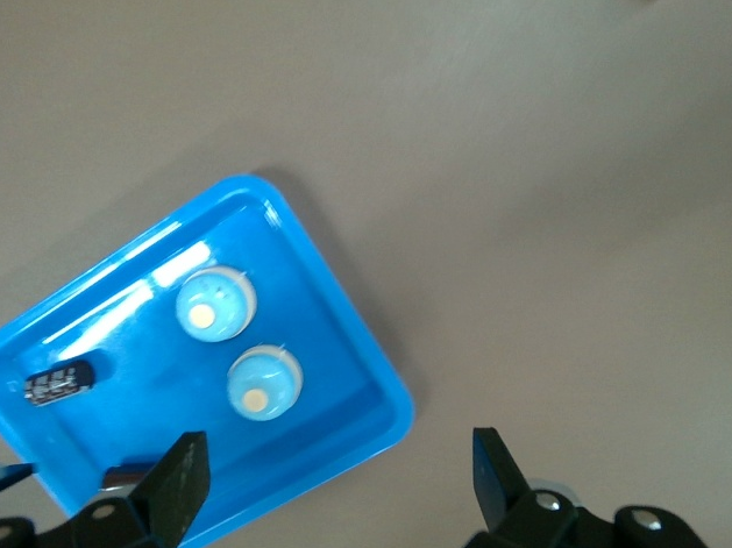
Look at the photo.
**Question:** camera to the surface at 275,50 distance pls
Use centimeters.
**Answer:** ~36.0 centimeters

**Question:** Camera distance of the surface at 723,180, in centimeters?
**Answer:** ~36.4 centimeters

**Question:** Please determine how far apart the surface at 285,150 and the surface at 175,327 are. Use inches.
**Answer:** ~7.4 inches

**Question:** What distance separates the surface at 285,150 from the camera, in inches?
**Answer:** ~14.7 inches

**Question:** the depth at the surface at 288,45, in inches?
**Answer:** ~14.1 inches

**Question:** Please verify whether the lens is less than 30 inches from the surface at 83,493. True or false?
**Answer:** true

